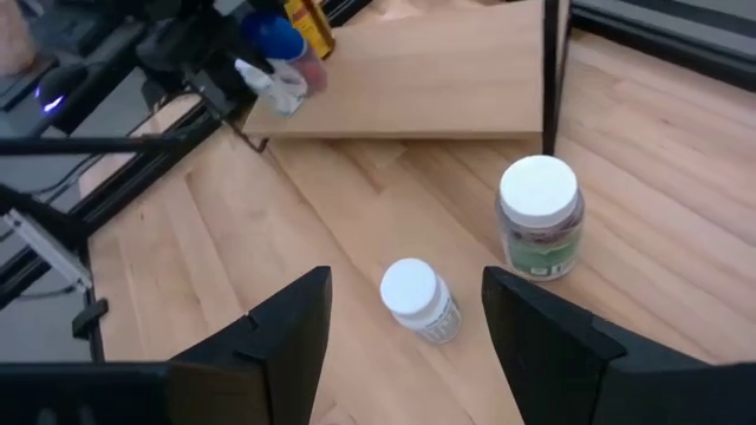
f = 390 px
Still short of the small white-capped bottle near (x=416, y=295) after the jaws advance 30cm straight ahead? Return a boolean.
false
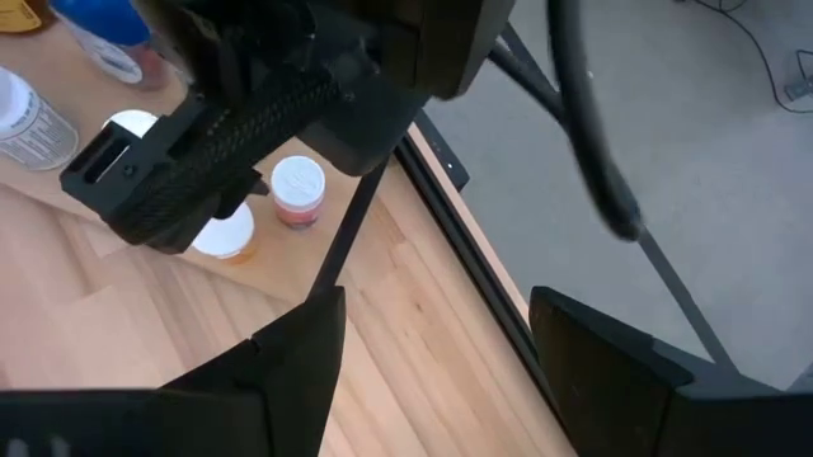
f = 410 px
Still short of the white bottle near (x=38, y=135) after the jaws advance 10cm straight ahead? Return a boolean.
true
